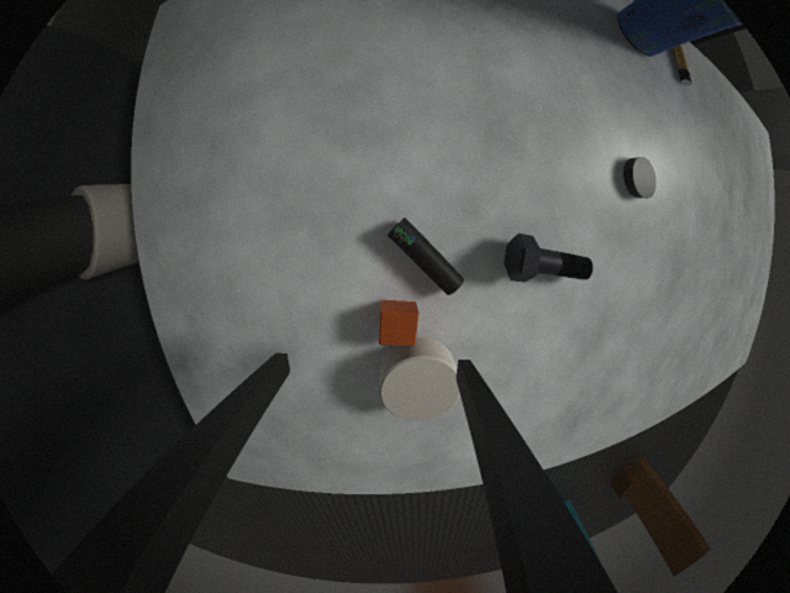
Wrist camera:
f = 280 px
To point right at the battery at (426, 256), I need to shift 0.026 metres right and 0.037 metres up.
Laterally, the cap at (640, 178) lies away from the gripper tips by 0.191 metres right.
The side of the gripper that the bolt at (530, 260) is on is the right.
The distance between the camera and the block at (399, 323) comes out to 0.152 metres.
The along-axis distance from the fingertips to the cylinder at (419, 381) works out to 0.040 metres.
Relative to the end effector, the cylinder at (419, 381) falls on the right.
